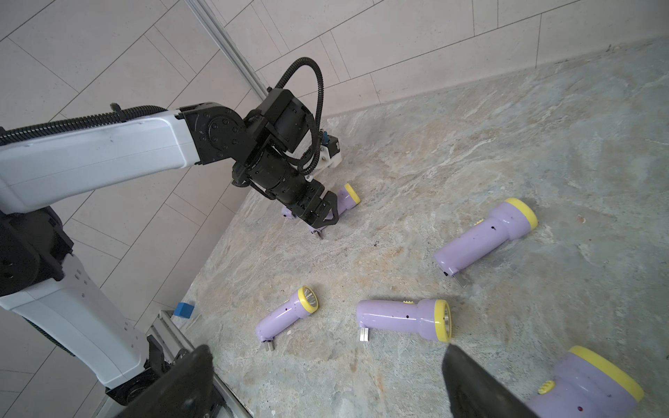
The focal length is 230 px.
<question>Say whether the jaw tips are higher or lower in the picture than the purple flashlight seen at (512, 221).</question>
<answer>Lower.</answer>
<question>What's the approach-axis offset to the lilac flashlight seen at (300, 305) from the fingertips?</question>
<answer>23.7 centimeters.</answer>
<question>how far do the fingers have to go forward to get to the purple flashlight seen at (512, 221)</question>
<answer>20.1 centimeters.</answer>
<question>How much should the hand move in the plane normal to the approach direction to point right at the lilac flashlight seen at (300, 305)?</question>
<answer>Left by 4.2 centimeters, down by 21.1 centimeters.</answer>
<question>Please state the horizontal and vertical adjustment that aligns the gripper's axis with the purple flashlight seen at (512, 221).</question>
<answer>Right by 23.3 centimeters, down by 4.2 centimeters.</answer>
